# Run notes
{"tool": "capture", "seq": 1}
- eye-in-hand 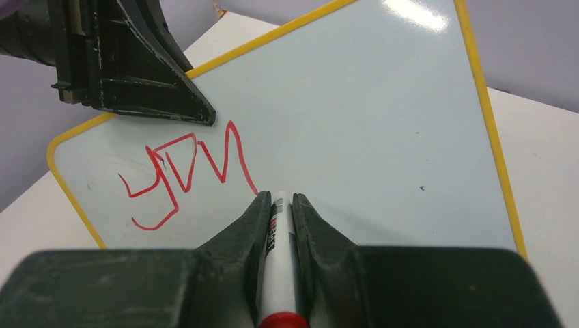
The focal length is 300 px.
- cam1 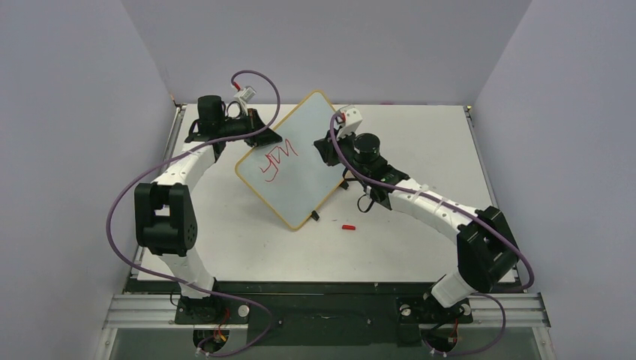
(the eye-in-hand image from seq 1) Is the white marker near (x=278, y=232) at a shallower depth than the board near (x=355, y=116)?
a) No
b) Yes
b

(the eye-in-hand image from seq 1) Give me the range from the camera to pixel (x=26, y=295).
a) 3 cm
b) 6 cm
a

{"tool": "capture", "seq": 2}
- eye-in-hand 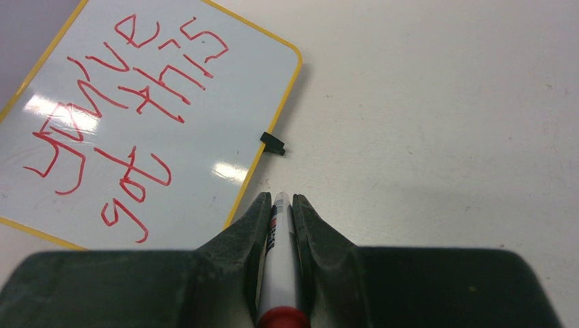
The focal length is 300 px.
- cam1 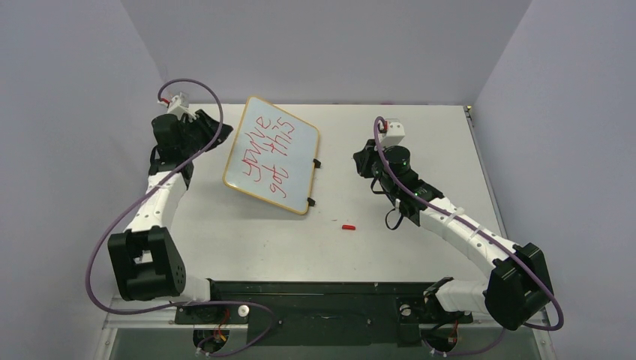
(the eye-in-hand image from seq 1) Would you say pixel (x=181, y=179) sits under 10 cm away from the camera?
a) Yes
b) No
b

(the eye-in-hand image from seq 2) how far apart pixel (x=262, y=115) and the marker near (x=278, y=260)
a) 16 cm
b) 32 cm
b

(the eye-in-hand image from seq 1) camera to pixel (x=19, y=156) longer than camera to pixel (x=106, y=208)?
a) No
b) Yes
b

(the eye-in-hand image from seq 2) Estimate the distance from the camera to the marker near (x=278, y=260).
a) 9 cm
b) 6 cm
a

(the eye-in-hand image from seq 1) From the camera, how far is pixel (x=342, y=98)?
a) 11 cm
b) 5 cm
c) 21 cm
c

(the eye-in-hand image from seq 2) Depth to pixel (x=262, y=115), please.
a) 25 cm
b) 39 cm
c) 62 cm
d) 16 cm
b

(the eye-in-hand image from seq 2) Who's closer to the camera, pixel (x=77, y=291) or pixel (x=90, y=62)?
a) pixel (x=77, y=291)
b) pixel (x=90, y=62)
a

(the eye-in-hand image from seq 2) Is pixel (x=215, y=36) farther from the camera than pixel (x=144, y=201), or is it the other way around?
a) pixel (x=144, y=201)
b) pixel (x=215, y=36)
b

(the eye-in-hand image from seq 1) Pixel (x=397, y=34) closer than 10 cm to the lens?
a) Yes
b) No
b

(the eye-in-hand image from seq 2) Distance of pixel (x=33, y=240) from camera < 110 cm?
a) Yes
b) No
a

